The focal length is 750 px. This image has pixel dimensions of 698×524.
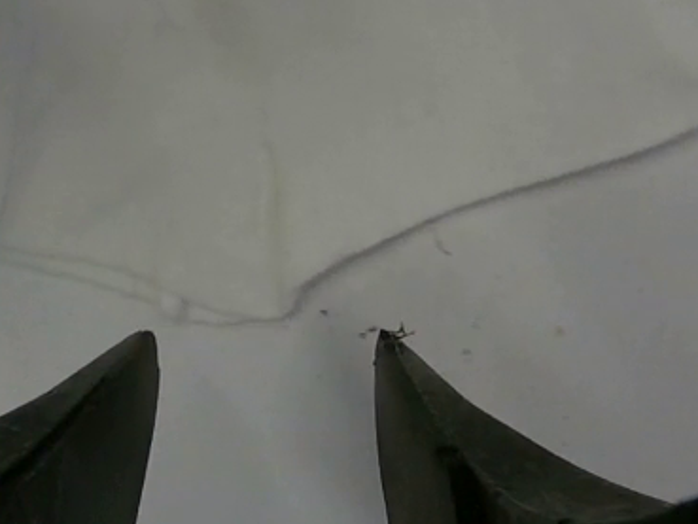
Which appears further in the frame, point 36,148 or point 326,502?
point 326,502

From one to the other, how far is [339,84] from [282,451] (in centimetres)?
12.3

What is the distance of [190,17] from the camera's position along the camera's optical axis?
0.230 meters

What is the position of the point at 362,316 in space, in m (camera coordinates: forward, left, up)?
(0.247, -0.004, -0.018)

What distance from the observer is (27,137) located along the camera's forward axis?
231 mm

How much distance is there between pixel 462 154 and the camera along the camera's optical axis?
0.242 meters

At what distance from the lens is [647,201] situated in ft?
0.816

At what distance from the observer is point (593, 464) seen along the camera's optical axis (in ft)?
0.854

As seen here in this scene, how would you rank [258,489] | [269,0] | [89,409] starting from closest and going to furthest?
[89,409], [269,0], [258,489]

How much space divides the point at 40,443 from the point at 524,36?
0.200 metres

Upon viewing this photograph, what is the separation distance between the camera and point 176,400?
24.6 cm

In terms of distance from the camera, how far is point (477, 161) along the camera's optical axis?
0.796 ft

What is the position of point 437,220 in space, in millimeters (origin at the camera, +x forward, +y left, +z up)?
(245, -28, 14)

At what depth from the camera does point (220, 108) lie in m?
0.235

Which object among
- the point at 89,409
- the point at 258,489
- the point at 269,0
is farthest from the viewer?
the point at 258,489

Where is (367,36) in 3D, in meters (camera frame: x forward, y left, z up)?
(0.235, -0.006, 0.071)

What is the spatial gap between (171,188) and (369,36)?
0.260ft

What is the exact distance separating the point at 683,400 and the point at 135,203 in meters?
0.195

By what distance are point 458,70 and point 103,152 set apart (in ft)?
0.382

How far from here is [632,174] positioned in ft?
0.811

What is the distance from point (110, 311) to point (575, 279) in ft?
0.504

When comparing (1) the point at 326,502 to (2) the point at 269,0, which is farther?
(1) the point at 326,502
